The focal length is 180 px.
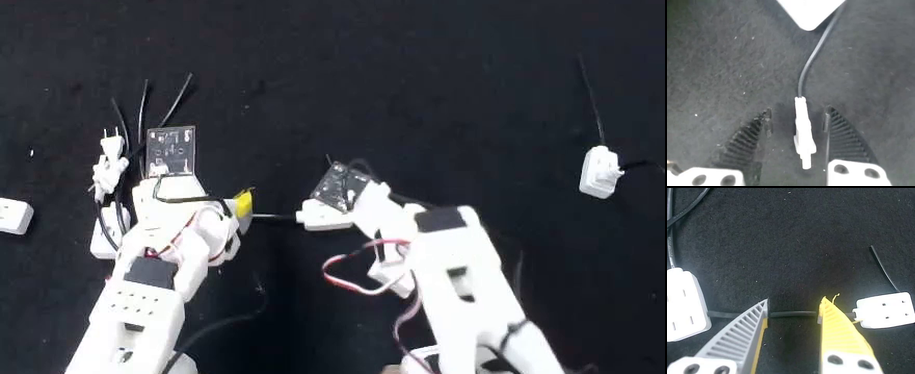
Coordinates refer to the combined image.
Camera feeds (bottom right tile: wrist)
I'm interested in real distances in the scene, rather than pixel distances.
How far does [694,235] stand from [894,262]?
0.222m

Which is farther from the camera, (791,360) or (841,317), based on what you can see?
(791,360)

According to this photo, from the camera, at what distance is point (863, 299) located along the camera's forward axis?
0.567 ft

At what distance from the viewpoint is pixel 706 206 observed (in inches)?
7.56

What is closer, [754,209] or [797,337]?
[797,337]

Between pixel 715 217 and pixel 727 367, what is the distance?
6.51 inches

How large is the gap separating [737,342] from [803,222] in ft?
0.516

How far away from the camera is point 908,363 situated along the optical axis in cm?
17.3

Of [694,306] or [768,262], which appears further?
[768,262]

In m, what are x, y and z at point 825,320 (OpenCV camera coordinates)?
(0.025, 0.027, 0.114)

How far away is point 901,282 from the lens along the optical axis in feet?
0.654

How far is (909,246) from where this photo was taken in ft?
0.716

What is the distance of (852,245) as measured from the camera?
0.205 m

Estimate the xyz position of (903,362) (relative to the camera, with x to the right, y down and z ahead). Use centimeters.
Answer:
(11.5, 8.2, 17.2)

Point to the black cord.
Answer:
[793,313]

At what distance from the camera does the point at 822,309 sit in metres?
0.127

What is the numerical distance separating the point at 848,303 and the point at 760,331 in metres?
0.108

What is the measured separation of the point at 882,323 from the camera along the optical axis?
0.160m
